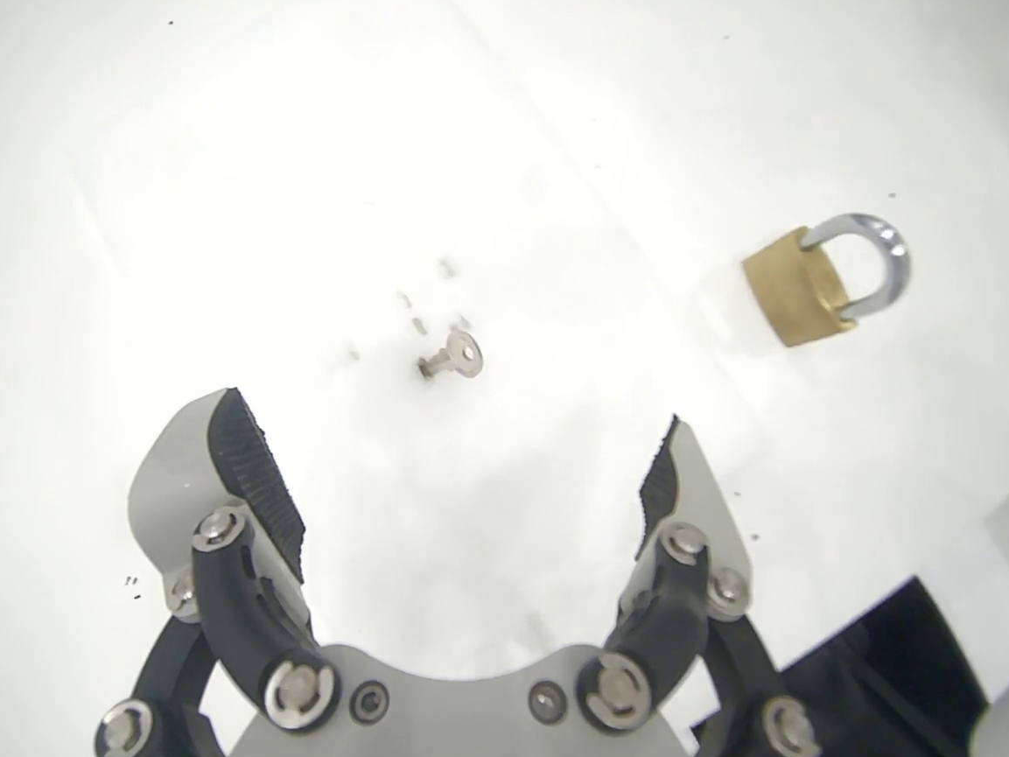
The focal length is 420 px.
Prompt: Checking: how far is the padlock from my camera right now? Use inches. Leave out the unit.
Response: 6.3

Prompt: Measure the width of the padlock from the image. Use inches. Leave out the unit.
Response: 1.5

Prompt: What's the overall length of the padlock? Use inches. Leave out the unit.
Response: 2.2

